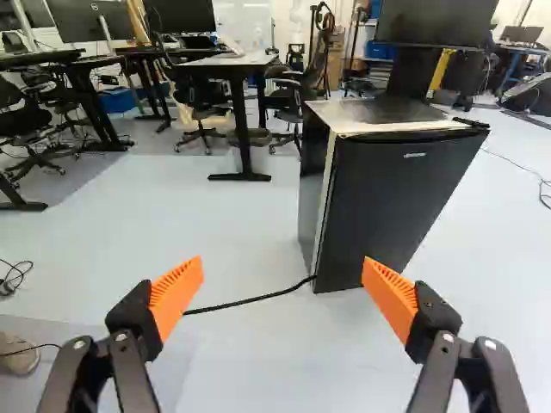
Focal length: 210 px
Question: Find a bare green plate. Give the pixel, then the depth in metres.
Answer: I can't find the bare green plate in this picture.

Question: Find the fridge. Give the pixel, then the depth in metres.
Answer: x=314, y=190, 0.82 m

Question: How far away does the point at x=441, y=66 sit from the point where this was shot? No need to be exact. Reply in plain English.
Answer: Maybe 3.67 m.

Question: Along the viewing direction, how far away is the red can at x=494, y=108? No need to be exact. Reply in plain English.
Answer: This photo doesn't show any red can.

